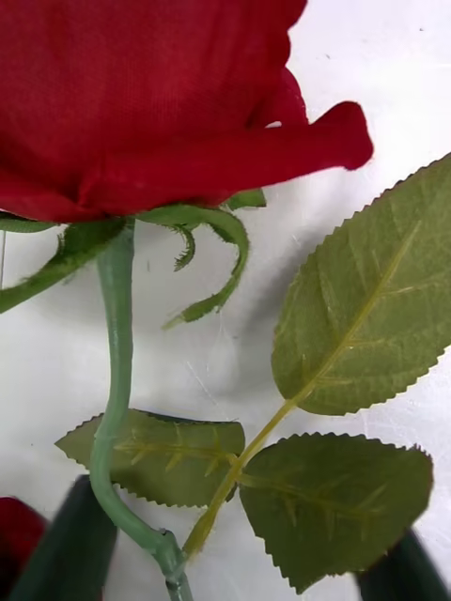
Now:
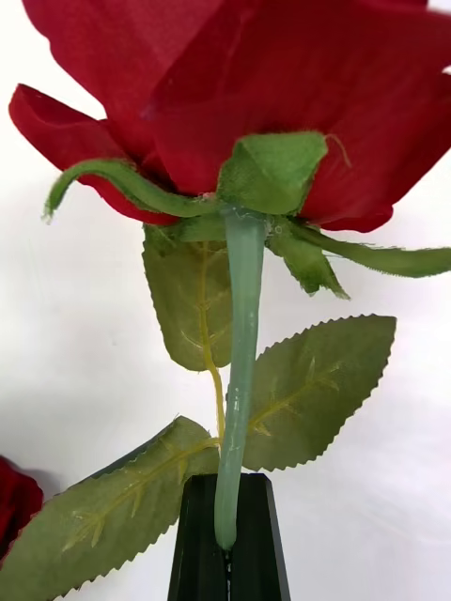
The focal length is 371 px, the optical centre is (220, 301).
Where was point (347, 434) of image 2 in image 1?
out of view
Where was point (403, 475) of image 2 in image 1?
out of view
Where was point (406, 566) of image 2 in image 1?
out of view
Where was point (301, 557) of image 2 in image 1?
out of view
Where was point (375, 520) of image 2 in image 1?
out of view
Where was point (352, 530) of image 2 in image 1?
out of view
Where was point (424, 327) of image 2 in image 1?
out of view
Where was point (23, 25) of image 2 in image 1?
out of view
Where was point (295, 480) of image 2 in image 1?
out of view
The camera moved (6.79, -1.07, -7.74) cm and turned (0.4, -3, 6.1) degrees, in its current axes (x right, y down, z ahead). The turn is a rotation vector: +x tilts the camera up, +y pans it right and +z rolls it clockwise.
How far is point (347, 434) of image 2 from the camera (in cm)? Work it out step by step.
Same point in image 1: out of view, so can't triangulate
Estimated depth ≈ 19.9 cm
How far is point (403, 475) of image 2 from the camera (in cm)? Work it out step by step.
Same point in image 1: out of view, so can't triangulate
Estimated depth ≈ 20.2 cm
